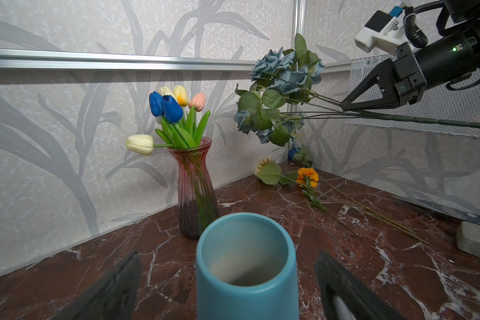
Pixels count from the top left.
Does the TCP fall short of the light blue vase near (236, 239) after 10 cm along its heading?
Answer:
no
Sideways adjustment for the light blue vase?
Answer:
right by 0.8 cm
